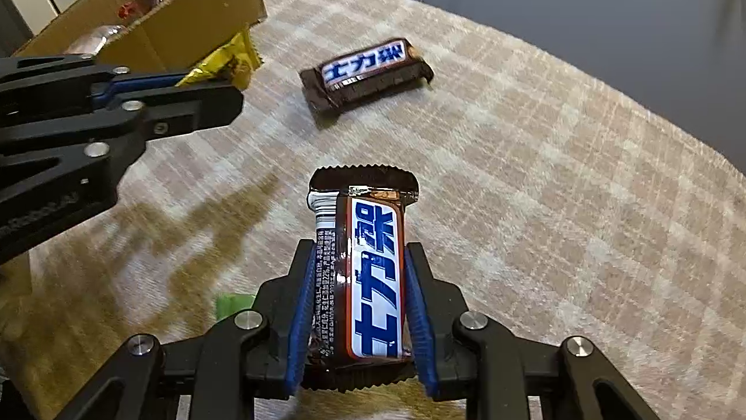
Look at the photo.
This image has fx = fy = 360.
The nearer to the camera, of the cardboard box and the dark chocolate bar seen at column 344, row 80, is the dark chocolate bar.
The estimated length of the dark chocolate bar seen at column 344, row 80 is 0.073m.
